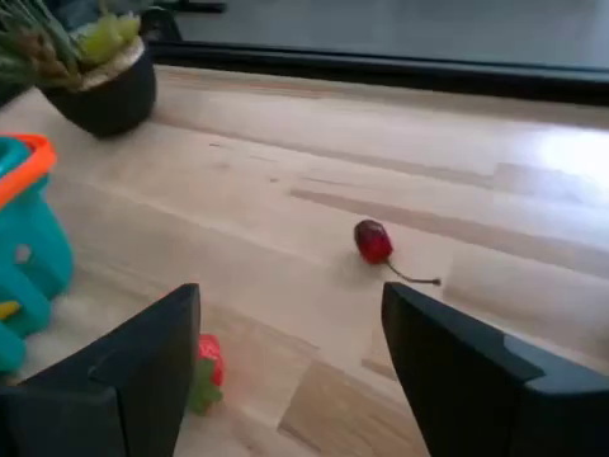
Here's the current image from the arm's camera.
The red strawberry seen at <208, 362> sits, compared with the smaller potted plant seen at <79, 57>, to the right in the photo.
Looking at the image, the red strawberry seen at <208, 362> is positioned relative to the smaller potted plant seen at <79, 57> in this vertical direction: down.
In terms of distance from the viewer, the red strawberry seen at <208, 362> is, compared with the smaller potted plant seen at <79, 57>, closer.
